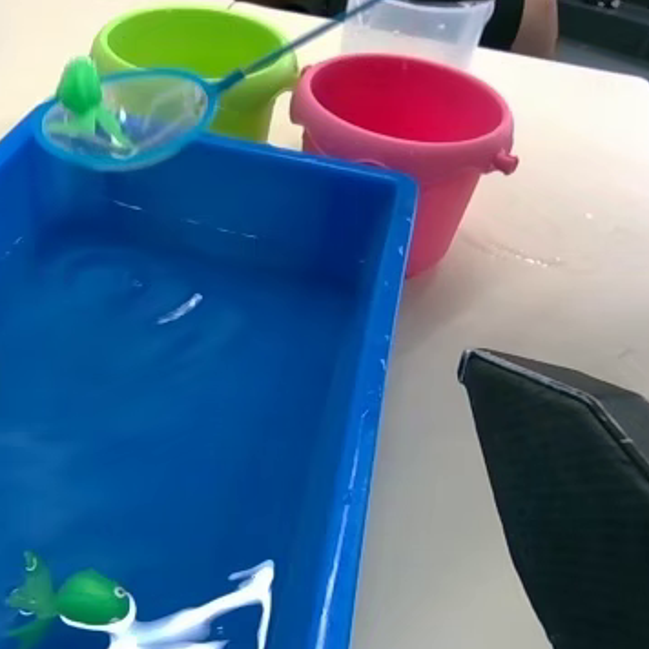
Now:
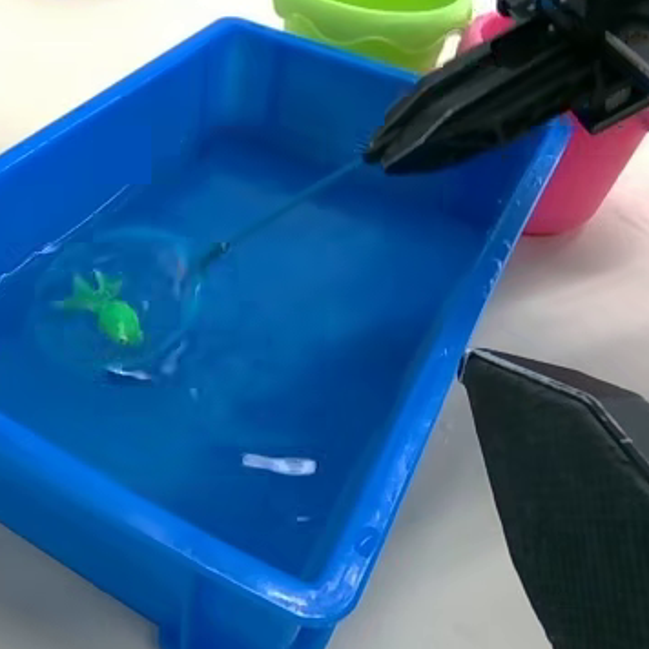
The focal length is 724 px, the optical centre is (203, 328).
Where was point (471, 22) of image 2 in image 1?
[299, 75]
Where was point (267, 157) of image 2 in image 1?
[115, 240]
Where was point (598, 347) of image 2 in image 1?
hidden
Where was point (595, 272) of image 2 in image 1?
[461, 309]
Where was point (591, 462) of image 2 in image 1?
on the gripper
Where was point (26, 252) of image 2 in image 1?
out of view
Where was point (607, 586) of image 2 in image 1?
on the gripper
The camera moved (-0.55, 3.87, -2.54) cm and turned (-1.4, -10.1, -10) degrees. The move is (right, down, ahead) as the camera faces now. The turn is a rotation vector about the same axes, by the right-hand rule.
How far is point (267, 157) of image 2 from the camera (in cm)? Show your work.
Same point in image 1: (115, 240)
Lens distortion: small
Without the rotation = (115, 240) rotated by (1.4, 10.1, 10) degrees = (261, 220)
Disparity in y = 220 − 157 = 63 px
Pixels from centre = 220 − 328 = -108 px
Depth = (focal length × move down − pixels from centre × move ahead) ÷ disparity = (724 × 3.87 − (-108) × (-2.54)) ÷ 63 = (2801.88 − 274.32) ÷ 63 = 2527.56 ÷ 63 = 40.1 cm
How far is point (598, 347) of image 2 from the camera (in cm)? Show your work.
Same point in image 1: hidden, so can't triangulate
Depth by eye ≈ 32.0 cm
